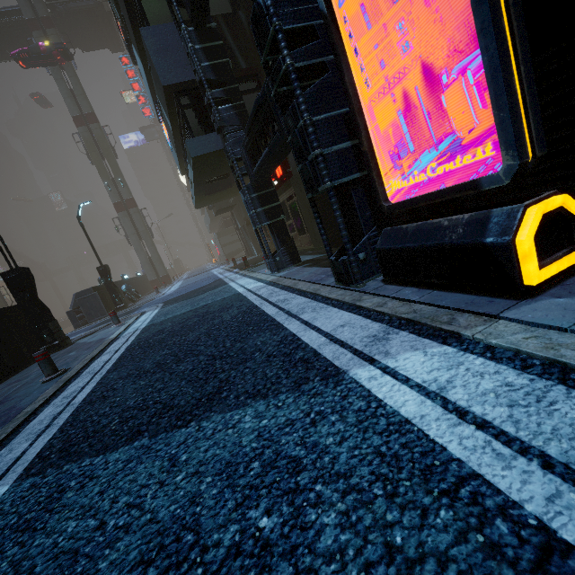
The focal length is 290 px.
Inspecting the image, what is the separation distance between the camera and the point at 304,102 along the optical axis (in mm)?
3541

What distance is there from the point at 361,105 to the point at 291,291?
3.36 m

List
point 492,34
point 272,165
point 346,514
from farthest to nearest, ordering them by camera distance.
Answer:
point 272,165 → point 492,34 → point 346,514

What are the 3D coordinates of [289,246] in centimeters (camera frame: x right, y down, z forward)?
(7, -120, 846)

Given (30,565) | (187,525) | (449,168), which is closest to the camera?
(187,525)

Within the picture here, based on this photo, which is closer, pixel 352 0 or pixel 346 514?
pixel 346 514

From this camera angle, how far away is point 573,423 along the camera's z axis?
1.20 m

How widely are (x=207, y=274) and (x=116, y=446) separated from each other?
20729 mm

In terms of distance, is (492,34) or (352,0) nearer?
(492,34)

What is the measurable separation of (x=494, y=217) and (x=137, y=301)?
23.9 m

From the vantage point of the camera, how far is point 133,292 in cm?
2212

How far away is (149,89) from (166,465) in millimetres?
15928

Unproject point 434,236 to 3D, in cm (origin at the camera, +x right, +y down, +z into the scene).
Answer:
(141, -49, 275)

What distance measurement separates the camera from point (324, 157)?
3.78 m

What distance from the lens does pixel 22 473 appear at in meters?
2.50

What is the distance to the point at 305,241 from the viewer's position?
12.3 metres

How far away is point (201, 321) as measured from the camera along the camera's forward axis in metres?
6.00

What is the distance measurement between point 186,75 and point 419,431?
10.3 metres

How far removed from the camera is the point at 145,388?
3396mm

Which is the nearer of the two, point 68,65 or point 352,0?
point 352,0

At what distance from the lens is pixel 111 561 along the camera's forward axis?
1358mm

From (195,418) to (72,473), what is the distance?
99cm

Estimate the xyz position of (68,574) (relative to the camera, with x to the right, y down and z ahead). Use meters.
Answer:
(-1.05, 1.37, 1.38)
